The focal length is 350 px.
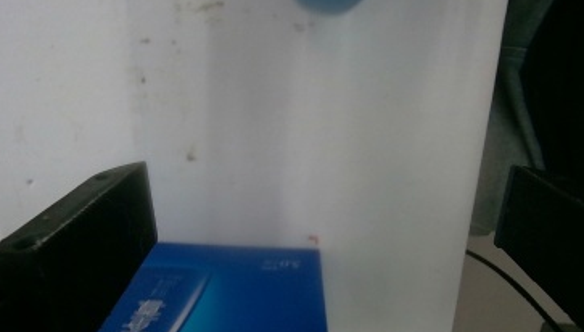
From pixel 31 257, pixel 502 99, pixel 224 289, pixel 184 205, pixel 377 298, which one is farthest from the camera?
pixel 502 99

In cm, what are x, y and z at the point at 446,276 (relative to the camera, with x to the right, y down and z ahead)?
(14.9, 10.7, 33.8)

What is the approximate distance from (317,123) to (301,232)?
0.341ft

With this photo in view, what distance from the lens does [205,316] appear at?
237mm

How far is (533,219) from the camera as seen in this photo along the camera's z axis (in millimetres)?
84

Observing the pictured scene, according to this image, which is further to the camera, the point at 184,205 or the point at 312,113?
the point at 184,205

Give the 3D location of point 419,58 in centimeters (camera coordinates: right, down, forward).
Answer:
(10.3, -8.7, 28.2)

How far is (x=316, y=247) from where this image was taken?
1.090 feet

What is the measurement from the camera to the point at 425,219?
0.322 m

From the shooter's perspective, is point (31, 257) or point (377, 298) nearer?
point (31, 257)

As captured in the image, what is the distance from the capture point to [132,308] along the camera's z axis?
0.793ft

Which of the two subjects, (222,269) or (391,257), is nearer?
(222,269)

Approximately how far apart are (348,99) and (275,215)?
4.83 inches

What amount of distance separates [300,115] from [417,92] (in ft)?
0.326

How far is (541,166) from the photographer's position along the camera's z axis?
388mm

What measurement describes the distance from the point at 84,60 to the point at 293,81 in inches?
6.88

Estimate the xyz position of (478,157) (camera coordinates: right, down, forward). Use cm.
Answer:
(16.3, -0.8, 30.4)

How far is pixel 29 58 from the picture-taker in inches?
11.32

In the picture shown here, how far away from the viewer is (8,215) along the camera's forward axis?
12.96 inches

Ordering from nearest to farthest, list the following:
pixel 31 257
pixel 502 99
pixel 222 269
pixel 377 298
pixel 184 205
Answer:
pixel 31 257
pixel 222 269
pixel 184 205
pixel 377 298
pixel 502 99

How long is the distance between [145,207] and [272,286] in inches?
7.86

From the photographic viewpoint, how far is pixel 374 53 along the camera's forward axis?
282 millimetres

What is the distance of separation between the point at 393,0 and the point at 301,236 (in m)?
0.215
